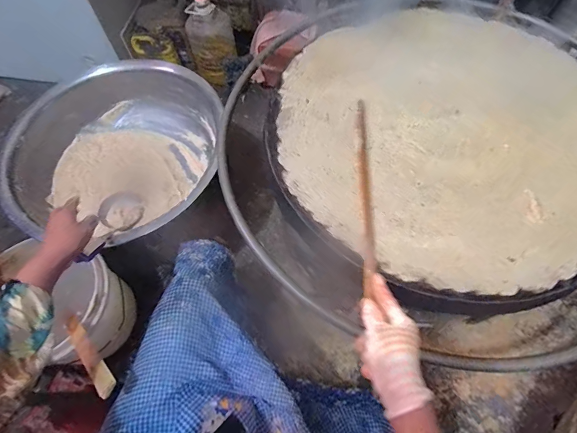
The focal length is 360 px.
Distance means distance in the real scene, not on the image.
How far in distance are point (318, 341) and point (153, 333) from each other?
0.542m

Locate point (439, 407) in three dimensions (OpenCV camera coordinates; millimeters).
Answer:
(380, 479, 936)

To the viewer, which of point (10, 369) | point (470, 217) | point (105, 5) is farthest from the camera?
point (105, 5)

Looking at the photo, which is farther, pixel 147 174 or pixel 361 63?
pixel 147 174

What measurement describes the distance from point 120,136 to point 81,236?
2.005 feet

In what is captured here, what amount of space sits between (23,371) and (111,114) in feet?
2.744

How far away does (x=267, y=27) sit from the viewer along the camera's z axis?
4.314 feet

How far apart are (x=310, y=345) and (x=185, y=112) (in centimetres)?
74.6

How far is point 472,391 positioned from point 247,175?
0.898 m

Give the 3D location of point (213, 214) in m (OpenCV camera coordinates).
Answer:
(-0.203, -0.006, 0.974)

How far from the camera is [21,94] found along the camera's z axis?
1.611 metres

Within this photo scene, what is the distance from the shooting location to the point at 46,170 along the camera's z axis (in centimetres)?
98.9

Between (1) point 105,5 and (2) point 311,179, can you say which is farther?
(1) point 105,5

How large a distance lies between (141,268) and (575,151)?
94.5cm

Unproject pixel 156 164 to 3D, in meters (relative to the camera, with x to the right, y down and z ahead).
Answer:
(-0.364, -0.144, 0.986)

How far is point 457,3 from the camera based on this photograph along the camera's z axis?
837 millimetres

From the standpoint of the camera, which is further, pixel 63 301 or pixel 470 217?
pixel 63 301

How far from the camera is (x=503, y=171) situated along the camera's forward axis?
0.615m

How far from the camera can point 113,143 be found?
40.68 inches

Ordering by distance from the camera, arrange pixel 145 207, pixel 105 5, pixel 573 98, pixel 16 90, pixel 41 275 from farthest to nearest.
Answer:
pixel 16 90 → pixel 105 5 → pixel 145 207 → pixel 573 98 → pixel 41 275

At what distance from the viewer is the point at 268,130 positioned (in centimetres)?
65.4

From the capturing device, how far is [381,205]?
59.3 cm

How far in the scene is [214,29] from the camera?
49.85 inches
